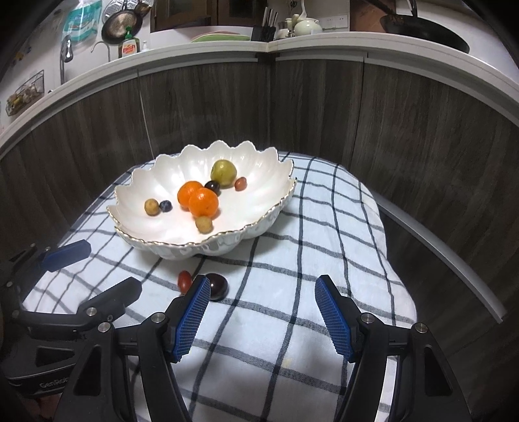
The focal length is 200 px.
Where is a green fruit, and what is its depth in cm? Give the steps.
Position in the image: (223, 171)
Edge pixels: (211, 169), (235, 178)
Size in pixels = √((235 - 211)² + (178 - 169)²) = 26 px
Real size ≈ 4.6 cm
Depth = focal length · real size / size in pixels = 200 · 4.6 / 26 = 35.4 cm
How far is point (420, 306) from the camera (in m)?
0.376
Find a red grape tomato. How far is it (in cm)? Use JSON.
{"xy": [184, 280], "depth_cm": 20.0}
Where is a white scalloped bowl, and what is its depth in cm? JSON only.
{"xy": [142, 192], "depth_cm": 30.9}
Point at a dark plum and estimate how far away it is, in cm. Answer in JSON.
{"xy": [218, 286], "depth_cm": 18.9}
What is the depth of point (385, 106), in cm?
31.2
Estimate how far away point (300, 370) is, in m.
0.137
